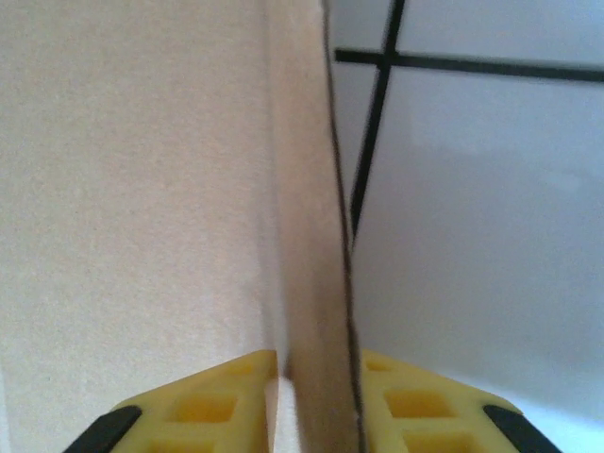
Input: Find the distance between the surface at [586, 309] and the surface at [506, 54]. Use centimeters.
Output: approx 6.4 centimeters
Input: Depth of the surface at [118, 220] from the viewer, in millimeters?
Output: 139 millimeters or so.
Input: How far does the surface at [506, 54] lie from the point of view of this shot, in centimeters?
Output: Roughly 9.0 centimeters.
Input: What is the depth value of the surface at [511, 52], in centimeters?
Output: Approximately 9.0 centimeters.
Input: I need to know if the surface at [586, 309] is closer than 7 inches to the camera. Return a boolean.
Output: true
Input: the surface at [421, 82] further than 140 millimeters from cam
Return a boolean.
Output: false
